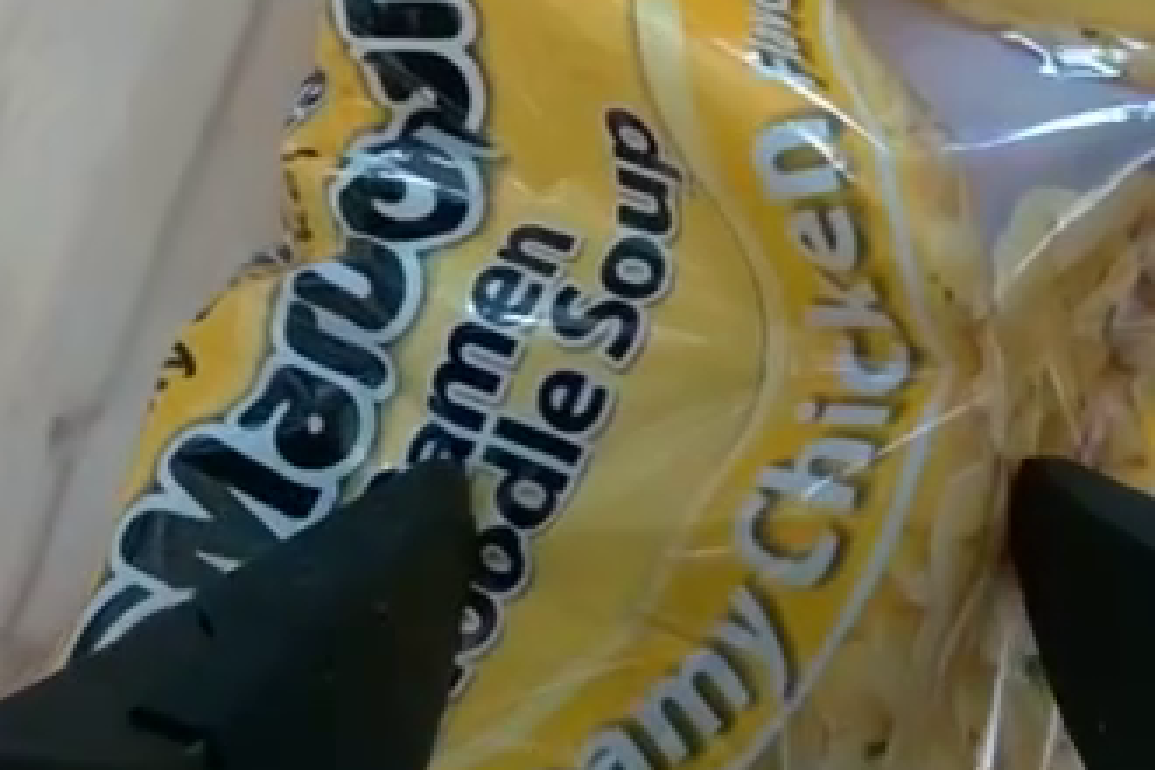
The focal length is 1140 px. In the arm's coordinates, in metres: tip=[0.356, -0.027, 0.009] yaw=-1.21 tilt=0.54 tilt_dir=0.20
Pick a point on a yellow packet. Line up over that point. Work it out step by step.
Yellow packet: at (544, 376)
Going straight down, the gripper lands at: (730, 510)
Gap right in the picture ~ -0.018 m
Gap up in the picture ~ 0.011 m
Picture right, in the arm's axes = (cos(yaw), sin(yaw)) = (cos(-1.21), sin(-1.21)) = (0.353, -0.936)
Picture up, in the arm's axes = (-sin(yaw), cos(yaw)) = (0.936, 0.353)
Move = gap right * picture right + gap up * picture up = -0.018 * (0.353, -0.936) + 0.011 * (0.936, 0.353) = (0.004, 0.021) m
Target = tip + move = (0.356, -0.027) + (0.004, 0.021) = (0.360, -0.006) m
Length of the move = sqrt(0.004**2 + 0.021**2) = 0.021 m
Lined up to begin with (within 0.02 m)? 0.021 >= 0.02, so no
